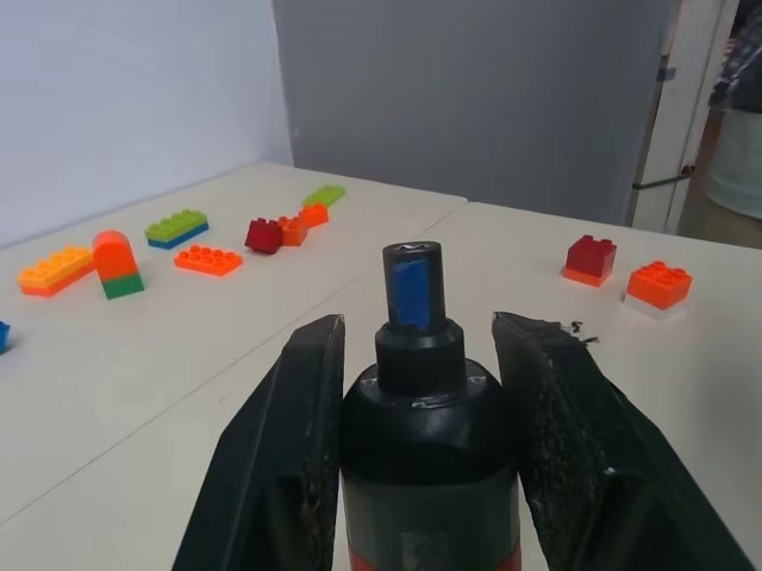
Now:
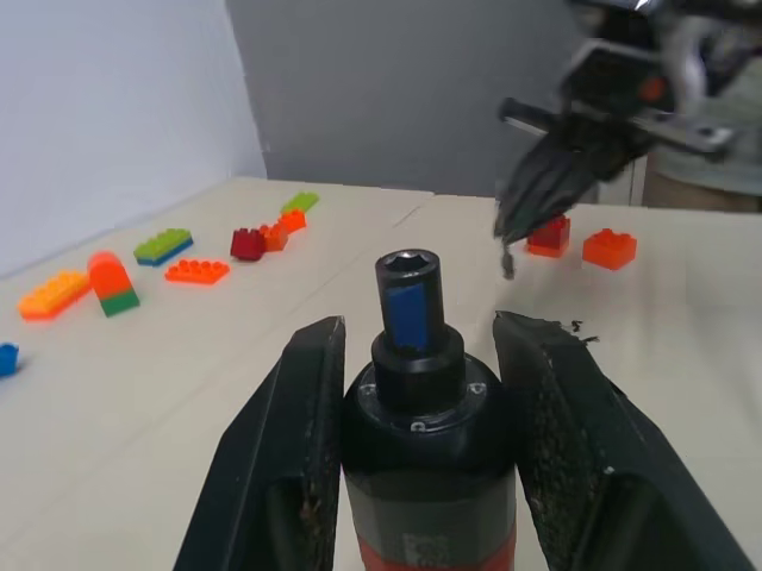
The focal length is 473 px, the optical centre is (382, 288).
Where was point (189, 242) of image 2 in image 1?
[205, 226]
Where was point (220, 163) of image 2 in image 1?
[246, 145]
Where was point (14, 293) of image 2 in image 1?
[18, 262]
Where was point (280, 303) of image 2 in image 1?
[292, 305]
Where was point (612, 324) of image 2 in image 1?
[658, 371]
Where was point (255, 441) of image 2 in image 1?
on the gripper
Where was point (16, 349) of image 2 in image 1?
[7, 327]
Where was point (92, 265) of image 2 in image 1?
[97, 244]
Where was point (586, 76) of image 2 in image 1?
moved
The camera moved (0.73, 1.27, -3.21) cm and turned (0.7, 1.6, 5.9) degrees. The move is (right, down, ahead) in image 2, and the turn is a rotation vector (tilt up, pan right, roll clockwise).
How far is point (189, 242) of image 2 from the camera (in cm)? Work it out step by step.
Same point in image 1: (205, 226)
Lens distortion: small
Corrected for the turn = (205, 226) rotated by (-0.7, -1.6, -5.9) degrees = (185, 251)
Parallax in y = 251 - 242 = 9 px, too small to triangulate
Estimated depth ≈ 53.5 cm
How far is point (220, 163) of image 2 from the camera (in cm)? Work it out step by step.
Same point in image 1: (246, 145)
Lens distortion: small
Corrected for the turn = (246, 145) rotated by (-0.7, -1.6, -5.9) degrees = (218, 166)
Parallax in y = 166 - 163 = 3 px, too small to triangulate
Estimated depth ≈ 76.0 cm
